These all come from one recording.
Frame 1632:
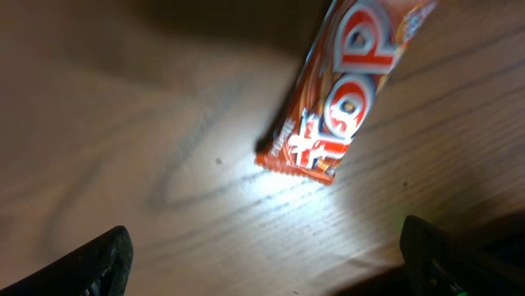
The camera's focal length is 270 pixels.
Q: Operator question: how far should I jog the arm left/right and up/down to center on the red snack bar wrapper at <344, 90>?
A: 1.7 inches right; 1.6 inches up.
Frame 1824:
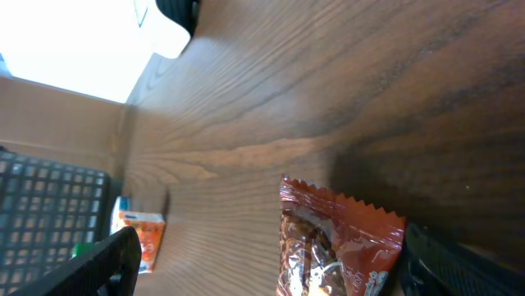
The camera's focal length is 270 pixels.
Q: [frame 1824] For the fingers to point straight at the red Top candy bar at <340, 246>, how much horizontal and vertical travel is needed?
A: 1.1 inches right; 0.0 inches down.
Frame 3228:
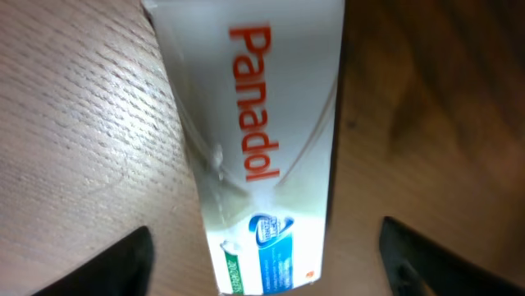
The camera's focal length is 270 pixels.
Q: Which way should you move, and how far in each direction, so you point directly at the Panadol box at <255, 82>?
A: 0.0 inches left; 2.2 inches up.
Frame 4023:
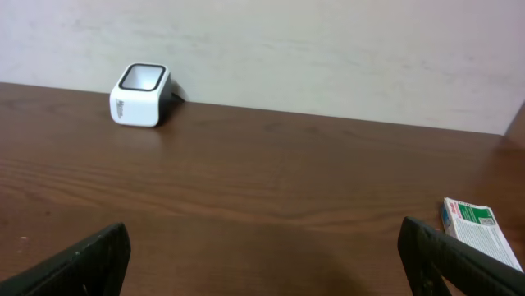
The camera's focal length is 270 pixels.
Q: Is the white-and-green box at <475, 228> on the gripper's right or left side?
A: Right.
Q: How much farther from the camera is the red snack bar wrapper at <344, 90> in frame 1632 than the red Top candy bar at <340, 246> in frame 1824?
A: 1.6 inches.
